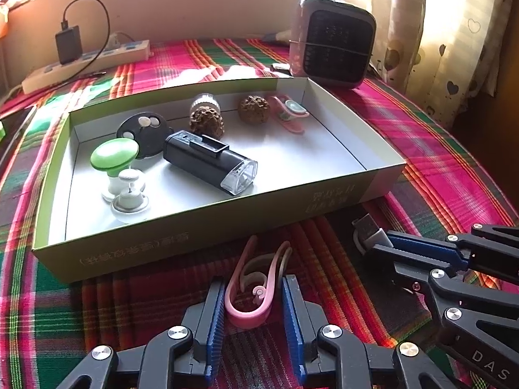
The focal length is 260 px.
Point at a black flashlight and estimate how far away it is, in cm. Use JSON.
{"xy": [208, 160], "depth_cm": 16.0}
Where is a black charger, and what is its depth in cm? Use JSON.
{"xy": [68, 44], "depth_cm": 27.7}
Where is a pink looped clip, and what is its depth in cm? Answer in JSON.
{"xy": [254, 289], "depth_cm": 12.5}
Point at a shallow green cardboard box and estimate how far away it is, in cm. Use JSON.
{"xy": [212, 222], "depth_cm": 12.6}
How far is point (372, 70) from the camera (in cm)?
43.4
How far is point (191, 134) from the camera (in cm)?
17.7
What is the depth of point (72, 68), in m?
0.300
